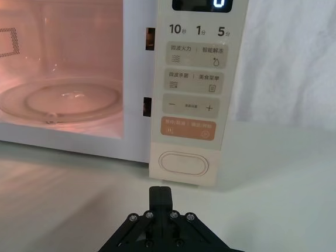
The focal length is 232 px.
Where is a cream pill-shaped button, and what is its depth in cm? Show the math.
Location: (183, 162)
Endpoints: (158, 161), (208, 166)
Apparent size = sqrt((208 - 158)**2 + (166 - 161)**2) = 50 px
Real size ~ 5.8 cm
Depth = focal length * real size / apparent size = 232 * 5.8 / 50 = 26.9 cm
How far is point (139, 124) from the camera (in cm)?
26.5
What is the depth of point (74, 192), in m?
0.275
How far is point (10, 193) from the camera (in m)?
0.268
